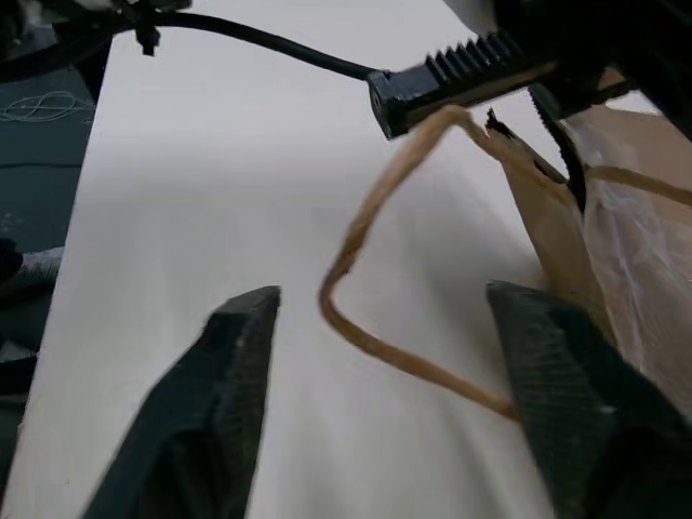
What is the distance between the camera and the spot at 165,273, in centimetres?
21.6 centimeters.
Which is the more faraway one, the spot at 85,275 or the spot at 238,464?
The spot at 85,275.
Okay, the spot at 346,417 versus the spot at 256,294: which one's closer to the camera?
The spot at 256,294.
Given the spot at 410,87 and the spot at 353,394, return the one closer to the camera.
The spot at 410,87.
